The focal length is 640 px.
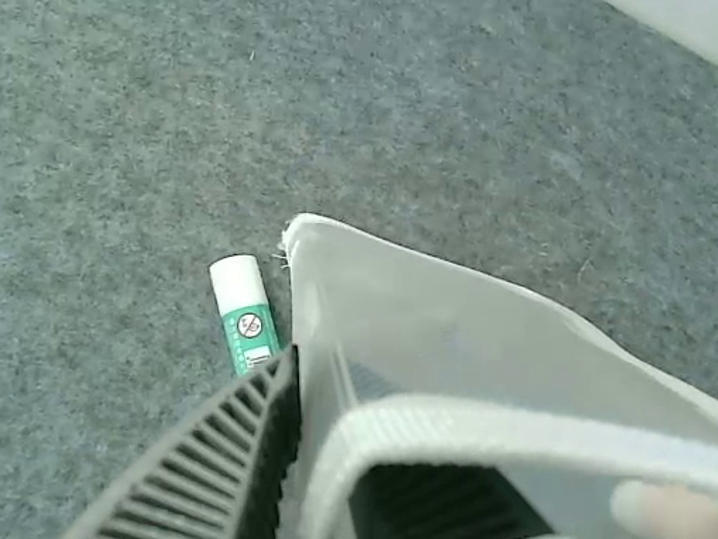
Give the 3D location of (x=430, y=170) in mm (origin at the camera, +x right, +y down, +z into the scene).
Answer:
(40, -55, 351)

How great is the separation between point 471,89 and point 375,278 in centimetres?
14.8

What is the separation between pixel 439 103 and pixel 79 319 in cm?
22.6

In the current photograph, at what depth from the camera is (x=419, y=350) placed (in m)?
0.293

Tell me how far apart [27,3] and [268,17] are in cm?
12.2

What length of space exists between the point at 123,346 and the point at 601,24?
0.370 metres

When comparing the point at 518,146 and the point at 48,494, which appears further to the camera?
the point at 518,146

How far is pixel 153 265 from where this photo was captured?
289 millimetres

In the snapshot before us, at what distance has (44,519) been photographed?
240 millimetres

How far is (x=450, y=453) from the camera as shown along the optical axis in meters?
0.093

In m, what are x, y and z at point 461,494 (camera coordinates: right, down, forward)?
(0.015, 0.033, 0.091)

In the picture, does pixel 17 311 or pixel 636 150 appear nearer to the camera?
pixel 17 311

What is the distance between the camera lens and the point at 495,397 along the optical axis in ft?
0.953

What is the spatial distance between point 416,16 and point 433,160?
0.104 m

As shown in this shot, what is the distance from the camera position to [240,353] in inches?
10.79

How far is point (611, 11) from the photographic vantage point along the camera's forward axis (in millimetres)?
446

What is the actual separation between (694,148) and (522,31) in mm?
134

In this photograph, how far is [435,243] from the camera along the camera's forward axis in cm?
33.1

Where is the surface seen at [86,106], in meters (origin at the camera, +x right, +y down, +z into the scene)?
(-0.132, -0.079, 0.316)

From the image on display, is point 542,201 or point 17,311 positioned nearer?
point 17,311

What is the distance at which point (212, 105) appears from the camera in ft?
1.094
